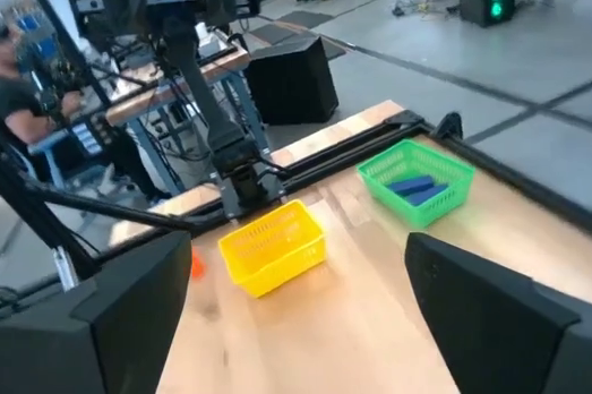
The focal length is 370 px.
1. How wide is the green tray located at column 444, row 202, so I know how far to open the claw?
127 millimeters
2. In three-dimensional space, how far apart are the green tray located at column 444, row 202 and the purple-blue block located at column 412, row 188?
66 millimeters
